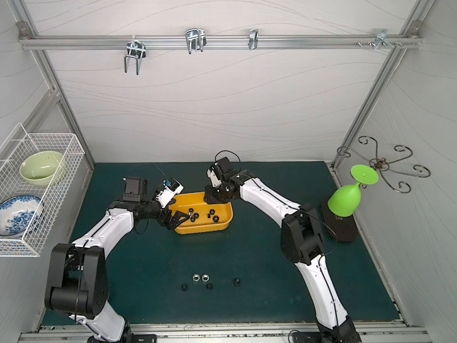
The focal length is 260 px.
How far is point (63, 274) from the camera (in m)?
0.46
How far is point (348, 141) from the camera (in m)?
1.14
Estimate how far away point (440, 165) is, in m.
0.73
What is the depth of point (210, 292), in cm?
86.1
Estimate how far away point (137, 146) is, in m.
1.18
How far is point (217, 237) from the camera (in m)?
1.00
